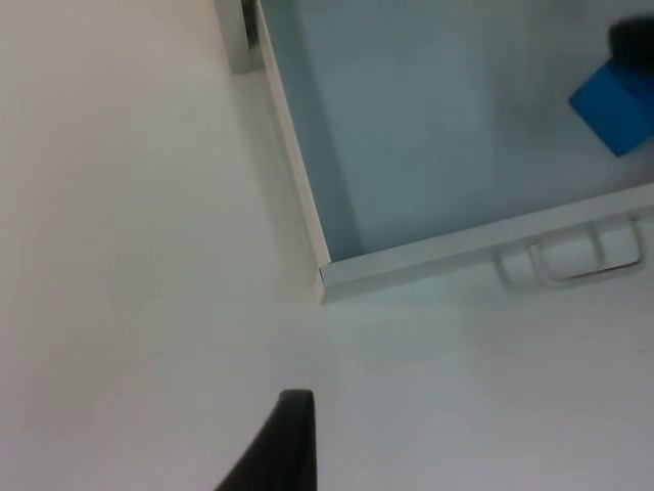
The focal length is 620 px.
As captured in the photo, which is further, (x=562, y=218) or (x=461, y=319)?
(x=461, y=319)

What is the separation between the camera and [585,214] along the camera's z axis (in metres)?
0.329

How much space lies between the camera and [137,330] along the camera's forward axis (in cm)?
36.8

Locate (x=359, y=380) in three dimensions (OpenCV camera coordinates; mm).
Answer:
(16, 71, 363)

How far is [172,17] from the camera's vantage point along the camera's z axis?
0.437 m

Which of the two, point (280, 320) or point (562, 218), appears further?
point (280, 320)

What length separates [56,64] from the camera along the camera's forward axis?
422mm

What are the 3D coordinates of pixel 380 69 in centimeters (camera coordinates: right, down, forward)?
(3.4, -12.7, 42.7)

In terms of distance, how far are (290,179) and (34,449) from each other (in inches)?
8.42

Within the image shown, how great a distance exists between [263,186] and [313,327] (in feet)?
0.318

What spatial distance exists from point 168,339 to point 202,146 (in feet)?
0.414

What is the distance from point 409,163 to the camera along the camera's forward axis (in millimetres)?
406

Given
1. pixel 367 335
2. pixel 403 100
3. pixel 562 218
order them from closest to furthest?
pixel 562 218
pixel 367 335
pixel 403 100

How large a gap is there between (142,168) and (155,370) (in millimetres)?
129

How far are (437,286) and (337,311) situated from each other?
63 mm

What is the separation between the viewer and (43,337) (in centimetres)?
36.5

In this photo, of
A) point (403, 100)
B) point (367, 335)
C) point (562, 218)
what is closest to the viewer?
point (562, 218)

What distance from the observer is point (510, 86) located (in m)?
0.426

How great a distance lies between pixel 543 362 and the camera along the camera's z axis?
37.0 cm

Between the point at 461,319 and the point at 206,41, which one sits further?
the point at 206,41

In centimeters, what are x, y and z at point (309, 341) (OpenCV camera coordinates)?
(-1.3, 5.0, 36.9)

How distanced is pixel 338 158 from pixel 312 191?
0.032 meters

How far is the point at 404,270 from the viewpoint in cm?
37.7
